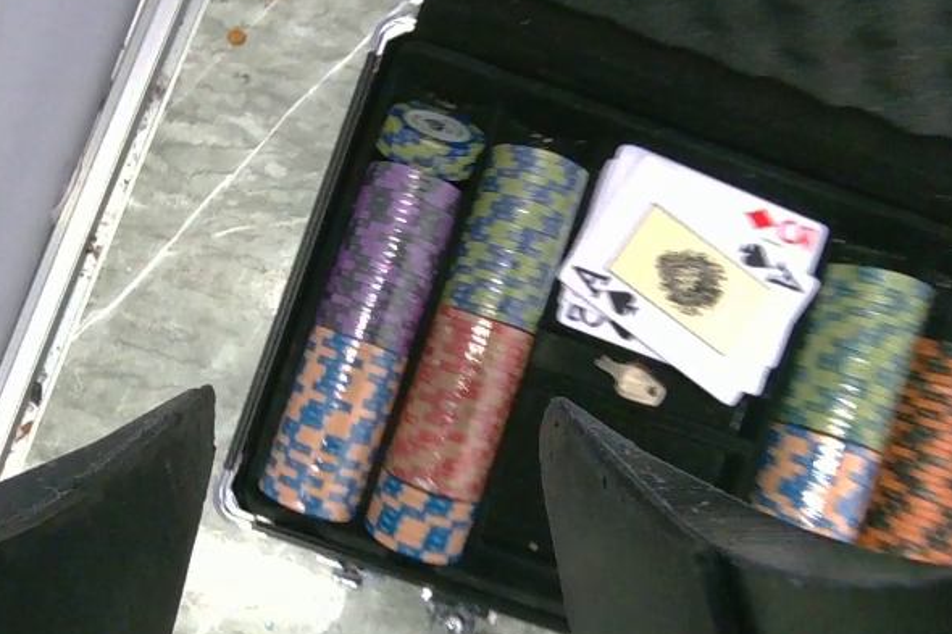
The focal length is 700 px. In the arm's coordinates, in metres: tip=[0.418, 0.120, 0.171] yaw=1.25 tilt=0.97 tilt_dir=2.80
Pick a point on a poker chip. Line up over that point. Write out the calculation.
Poker chip: pixel (433, 139)
Spot straight below the gripper: (377, 397)
Gap right in the image ≈ 0.019 m
Gap up in the image ≈ 0.097 m
Image right, in the arm's axes = (cos(yaw), sin(yaw)) = (cos(1.25), sin(1.25)) = (0.315, 0.949)
Image up, in the arm's axes = (-sin(yaw), cos(yaw)) = (-0.949, 0.315)
Move = gap right × image right + gap up × image up = 0.019 × (0.315, 0.949) + 0.097 × (-0.949, 0.315) = (-0.086, 0.049) m
New position = tip + move = (0.418, 0.120) + (-0.086, 0.049) = (0.332, 0.169) m
Distance to move = √((-0.086)² + 0.049²) = 0.099 m
Already lined up (within 0.02 m)? 0.099 ≥ 0.02, so no
